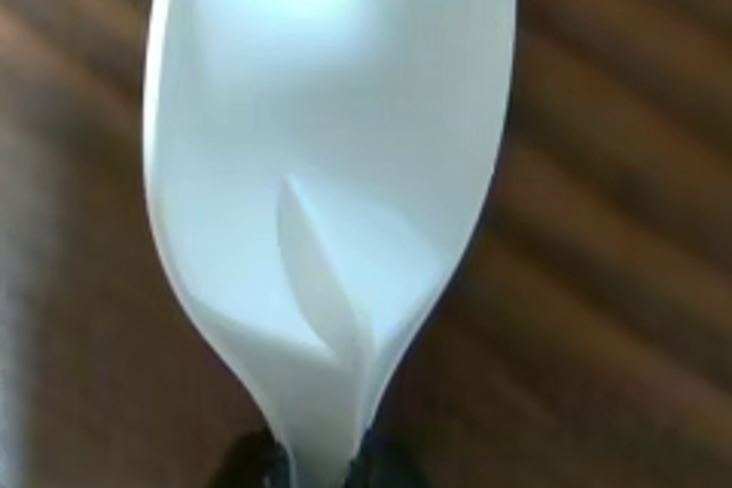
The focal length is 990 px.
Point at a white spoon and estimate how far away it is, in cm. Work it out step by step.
Pixel: (330, 59)
Edge pixels: (144, 134), (485, 183)
Size in pixels = sqrt((485 - 144)^2 + (183 - 134)^2) = 345 px
Physical size ≈ 3.2 cm
Distance from the camera = focal length * physical size / size in pixels = 990 * 3.2 / 345 = 9.2 cm
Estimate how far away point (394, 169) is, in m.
0.091
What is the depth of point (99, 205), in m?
0.100
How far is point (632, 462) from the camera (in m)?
0.100
